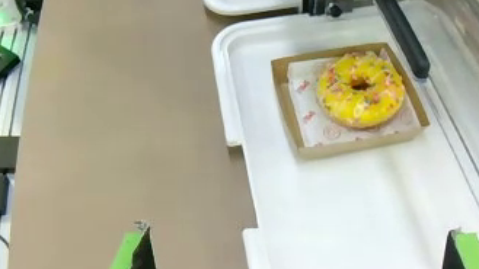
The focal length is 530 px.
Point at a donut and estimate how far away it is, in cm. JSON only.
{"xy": [360, 87], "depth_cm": 56.9}
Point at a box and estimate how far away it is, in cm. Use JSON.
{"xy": [278, 66], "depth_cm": 59.6}
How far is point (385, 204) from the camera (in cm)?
49.3
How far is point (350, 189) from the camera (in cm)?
50.8
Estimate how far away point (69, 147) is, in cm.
56.4
